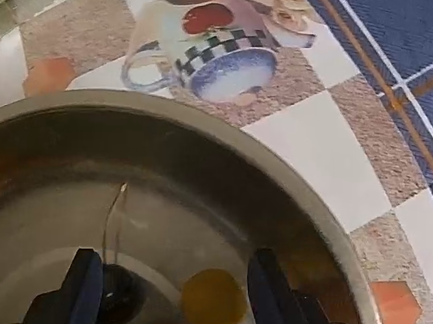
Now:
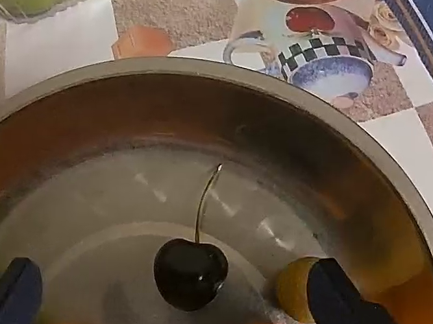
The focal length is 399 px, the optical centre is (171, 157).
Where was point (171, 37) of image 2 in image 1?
[73, 65]
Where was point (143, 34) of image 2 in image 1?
[48, 66]
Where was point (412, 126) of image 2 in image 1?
[327, 110]
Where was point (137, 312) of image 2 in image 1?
out of view
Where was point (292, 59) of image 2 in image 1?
[189, 64]
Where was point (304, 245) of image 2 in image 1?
[215, 252]
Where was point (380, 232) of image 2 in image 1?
[282, 234]
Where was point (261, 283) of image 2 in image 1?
[175, 295]
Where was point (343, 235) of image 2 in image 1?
[254, 238]
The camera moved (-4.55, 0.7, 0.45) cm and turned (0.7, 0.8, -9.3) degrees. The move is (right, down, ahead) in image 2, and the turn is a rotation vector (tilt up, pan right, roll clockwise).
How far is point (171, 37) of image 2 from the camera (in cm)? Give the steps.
In image 1: (73, 65)
Lens distortion: too large to triangulate
Depth ≈ 19.7 cm
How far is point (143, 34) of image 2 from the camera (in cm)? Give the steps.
In image 1: (48, 66)
Lens distortion: too large to triangulate
Depth ≈ 20.0 cm
